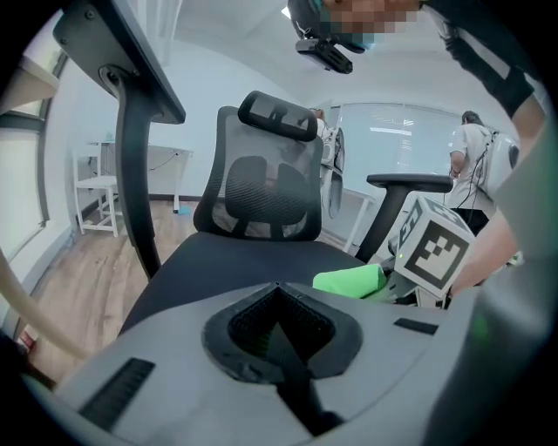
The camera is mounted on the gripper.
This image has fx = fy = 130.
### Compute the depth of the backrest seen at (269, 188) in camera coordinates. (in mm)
~475 mm

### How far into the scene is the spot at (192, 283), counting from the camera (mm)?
~155 mm

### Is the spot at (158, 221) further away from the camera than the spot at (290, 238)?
yes

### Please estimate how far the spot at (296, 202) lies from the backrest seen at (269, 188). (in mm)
~120 mm

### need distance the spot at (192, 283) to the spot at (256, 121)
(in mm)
~600 mm

